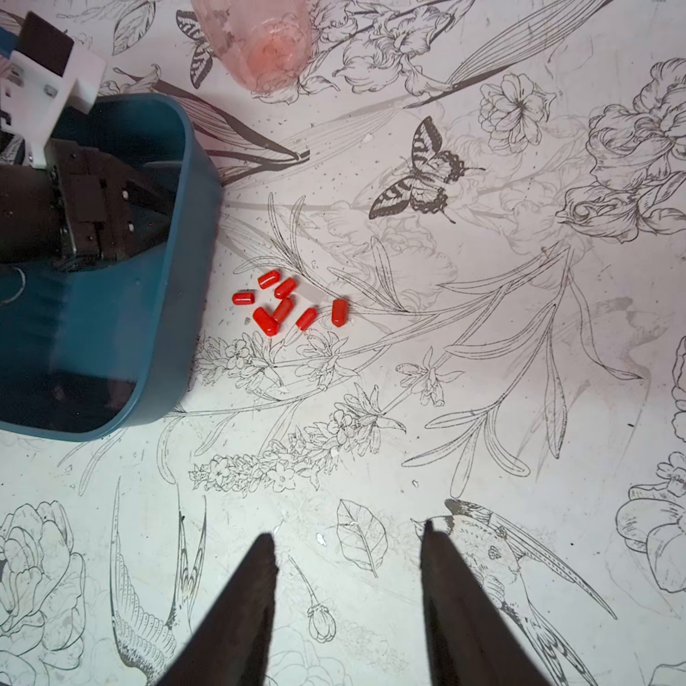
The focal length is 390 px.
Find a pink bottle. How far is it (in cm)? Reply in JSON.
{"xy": [262, 67], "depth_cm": 34.2}
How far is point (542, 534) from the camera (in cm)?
24.3
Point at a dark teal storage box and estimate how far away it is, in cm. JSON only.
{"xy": [75, 365], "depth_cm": 34.3}
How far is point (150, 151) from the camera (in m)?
0.354
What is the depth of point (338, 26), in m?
0.350
